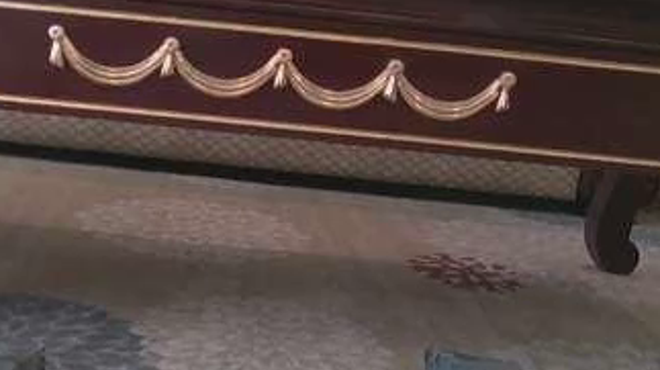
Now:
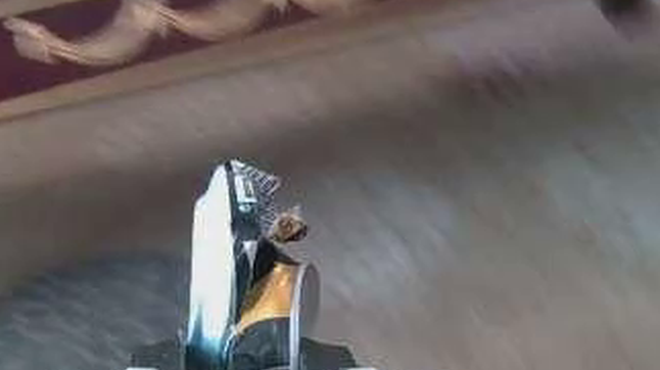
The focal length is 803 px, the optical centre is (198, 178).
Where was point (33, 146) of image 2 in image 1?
[25, 195]
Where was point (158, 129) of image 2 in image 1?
[145, 219]
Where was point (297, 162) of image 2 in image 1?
[264, 283]
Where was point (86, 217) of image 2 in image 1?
[47, 264]
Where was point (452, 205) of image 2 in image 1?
[392, 361]
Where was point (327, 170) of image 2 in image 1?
[288, 298]
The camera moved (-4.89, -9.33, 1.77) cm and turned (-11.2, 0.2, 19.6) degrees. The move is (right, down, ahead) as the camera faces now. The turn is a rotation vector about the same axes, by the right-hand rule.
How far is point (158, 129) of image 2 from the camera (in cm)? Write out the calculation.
In image 1: (145, 219)
Lens distortion: small
With the camera's turn undone = (145, 219) rotated by (11.2, -0.2, -19.6) degrees = (132, 80)
Shift in y = 80 - 129 = -49 px
Pixels from centre = 80 - 178 = -98 px
Depth = (focal length × move down - pixels from centre × move ahead) / shift = (803 × (-9.33) - (-98) × 1.77) / (-49) = (-7491.99 - (-173.46)) / (-49) = -7318.53 / (-49) = 149.4 cm
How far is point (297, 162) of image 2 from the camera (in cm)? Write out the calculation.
In image 1: (264, 283)
Lens distortion: small
With the camera's turn undone = (264, 283) rotated by (11.2, -0.2, -19.6) degrees = (266, 101)
Shift in y = 101 - 162 = -61 px
Pixels from centre = 101 - 178 = -77 px
Depth = (focal length × move down - pixels from centre × move ahead) / shift = (803 × (-9.33) - (-77) × 1.77) / (-61) = (-7491.99 - (-136.29)) / (-61) = -7355.7 / (-61) = 120.6 cm
